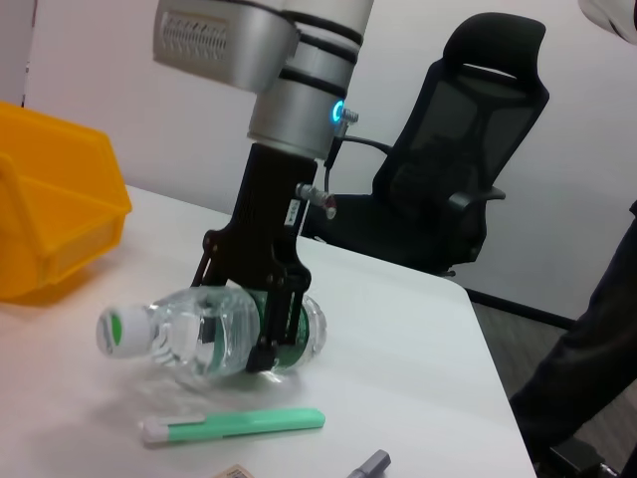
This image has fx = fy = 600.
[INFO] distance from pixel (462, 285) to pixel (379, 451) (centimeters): 253.1
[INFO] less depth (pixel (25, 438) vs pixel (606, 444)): pixel (25, 438)
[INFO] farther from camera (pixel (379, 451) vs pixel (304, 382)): pixel (304, 382)
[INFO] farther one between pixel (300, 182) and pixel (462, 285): pixel (462, 285)
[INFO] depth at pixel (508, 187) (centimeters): 265.5
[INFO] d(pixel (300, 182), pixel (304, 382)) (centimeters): 16.9
